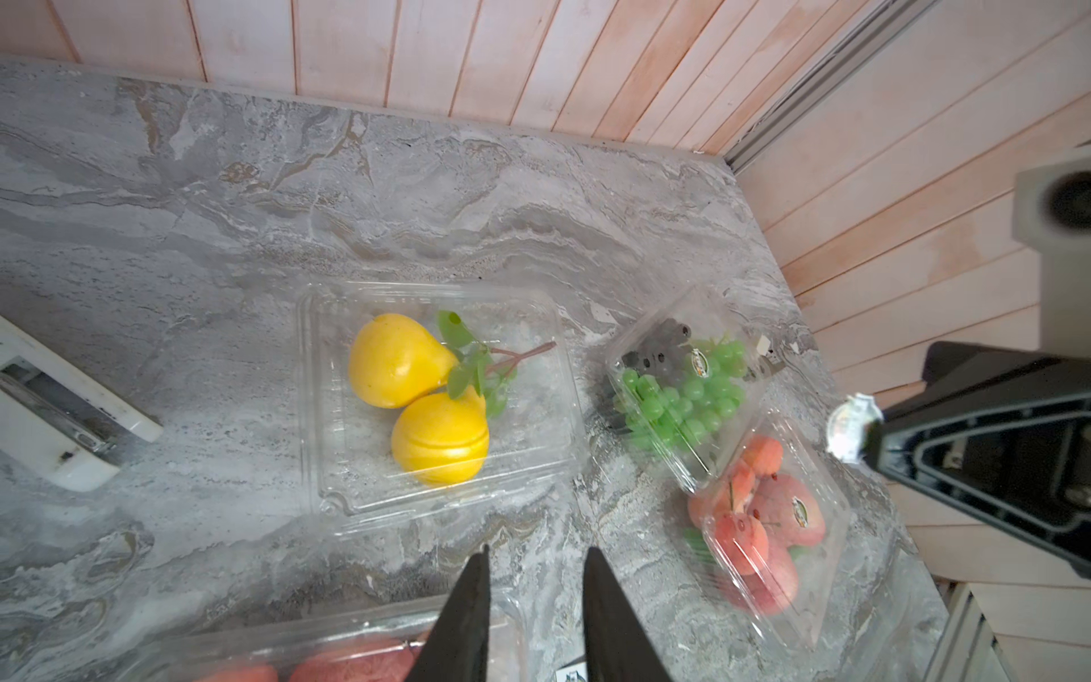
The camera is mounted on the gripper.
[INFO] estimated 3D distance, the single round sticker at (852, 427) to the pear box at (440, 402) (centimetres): 20
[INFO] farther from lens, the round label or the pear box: round label
